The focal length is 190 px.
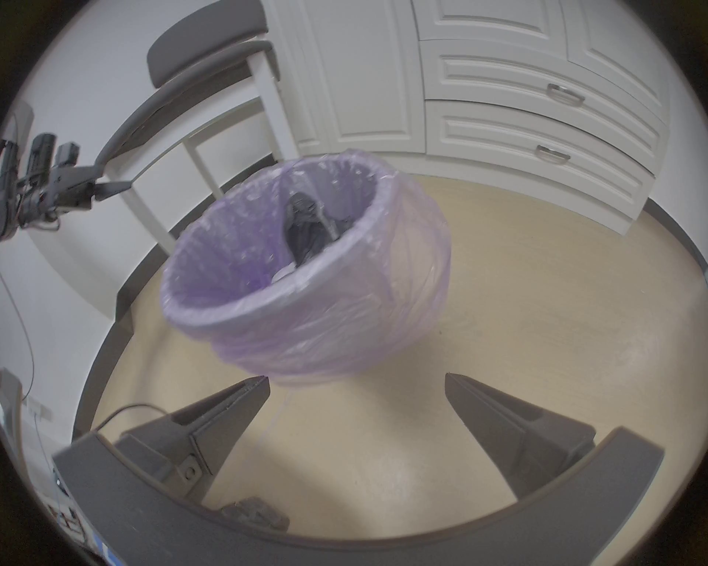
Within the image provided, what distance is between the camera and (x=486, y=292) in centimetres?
31.3

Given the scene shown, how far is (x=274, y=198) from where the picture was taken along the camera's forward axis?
23.3cm

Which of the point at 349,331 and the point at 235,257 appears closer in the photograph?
the point at 349,331

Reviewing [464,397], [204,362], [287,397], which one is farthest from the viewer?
[204,362]

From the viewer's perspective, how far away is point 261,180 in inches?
8.74

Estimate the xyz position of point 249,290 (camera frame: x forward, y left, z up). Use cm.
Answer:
(25.8, 15.2, -1.0)

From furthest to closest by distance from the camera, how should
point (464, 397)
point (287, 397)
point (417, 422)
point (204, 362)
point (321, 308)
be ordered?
point (204, 362) → point (287, 397) → point (417, 422) → point (321, 308) → point (464, 397)

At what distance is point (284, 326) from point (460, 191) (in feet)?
2.139

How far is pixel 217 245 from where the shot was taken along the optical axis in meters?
0.211

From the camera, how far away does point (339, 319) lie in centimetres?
11.4

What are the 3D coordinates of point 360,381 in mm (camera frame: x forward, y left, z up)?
(274, -11, -150)

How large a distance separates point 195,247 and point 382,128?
683 mm

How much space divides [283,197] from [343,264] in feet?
0.630

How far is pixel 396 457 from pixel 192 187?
1269mm

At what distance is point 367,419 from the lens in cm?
23.7

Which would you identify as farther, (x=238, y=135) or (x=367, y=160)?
(x=238, y=135)

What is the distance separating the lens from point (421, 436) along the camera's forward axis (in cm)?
20.8

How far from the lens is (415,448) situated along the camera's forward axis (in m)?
0.199

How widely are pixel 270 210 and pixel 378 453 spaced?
0.362 meters

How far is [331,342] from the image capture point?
4.74 inches

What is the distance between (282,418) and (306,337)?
0.248 m

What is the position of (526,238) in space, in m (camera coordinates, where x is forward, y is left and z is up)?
(0.363, -0.424, 0.109)

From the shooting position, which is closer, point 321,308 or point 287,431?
point 321,308
